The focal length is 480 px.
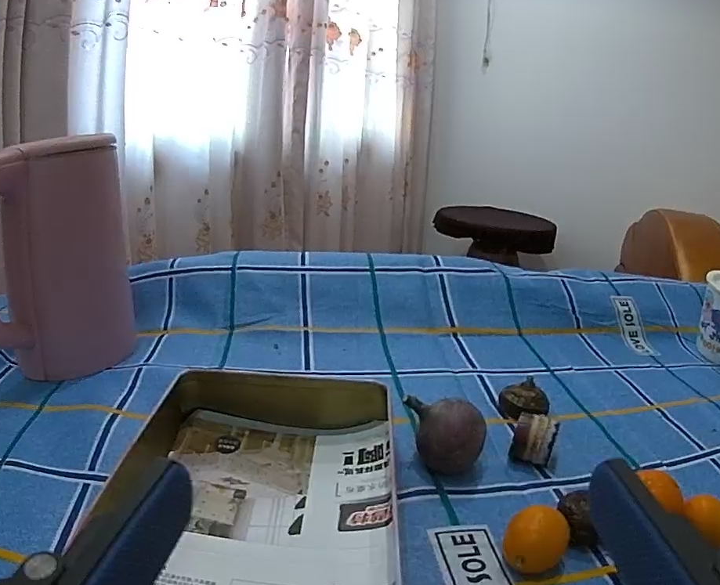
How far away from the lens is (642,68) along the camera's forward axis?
6.728ft

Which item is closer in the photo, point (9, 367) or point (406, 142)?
point (9, 367)

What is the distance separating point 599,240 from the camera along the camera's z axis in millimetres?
2410

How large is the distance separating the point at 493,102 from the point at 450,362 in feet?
7.965

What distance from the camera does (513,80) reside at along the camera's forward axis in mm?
2400

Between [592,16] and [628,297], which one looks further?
[592,16]

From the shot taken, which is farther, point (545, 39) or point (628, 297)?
point (545, 39)

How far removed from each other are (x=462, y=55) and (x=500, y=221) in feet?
3.480

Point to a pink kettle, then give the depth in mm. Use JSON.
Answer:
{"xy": [46, 254], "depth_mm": 351}

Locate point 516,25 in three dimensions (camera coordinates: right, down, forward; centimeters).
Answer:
(85.2, -152.4, 229.5)

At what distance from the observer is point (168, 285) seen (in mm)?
519

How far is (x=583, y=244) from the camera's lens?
2458 mm

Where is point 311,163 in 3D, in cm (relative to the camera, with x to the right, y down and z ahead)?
(-18.3, -48.1, 173.3)

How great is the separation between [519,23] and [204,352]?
2.636 m

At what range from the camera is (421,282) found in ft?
1.751

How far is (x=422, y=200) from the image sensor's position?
2.676 metres

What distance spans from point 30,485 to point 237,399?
0.166 m

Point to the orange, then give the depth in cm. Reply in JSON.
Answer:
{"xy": [536, 539], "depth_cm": 21.0}

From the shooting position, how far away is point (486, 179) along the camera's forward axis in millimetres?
2618
